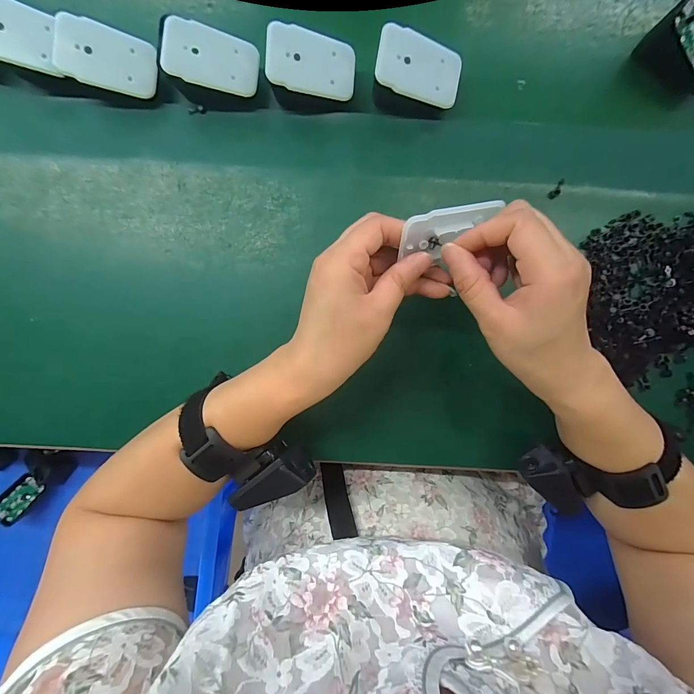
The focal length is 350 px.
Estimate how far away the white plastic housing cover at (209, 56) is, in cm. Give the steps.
Endpoints: (161, 44), (259, 69)
Physical span ≈ 7.7 cm
Apparent span = √((259 - 161)² + (69 - 44)²) = 101 px
Distance from the camera = focal length · physical span / apparent span = 350 · 7.7 / 101 = 26.7 cm
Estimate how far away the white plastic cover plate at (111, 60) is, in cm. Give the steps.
Endpoints: (53, 42), (158, 72)
Physical span ≈ 8.3 cm
Apparent span = √((158 - 53)² + (72 - 42)²) = 109 px
Distance from the camera = focal length · physical span / apparent span = 350 · 8.3 / 109 = 26.7 cm
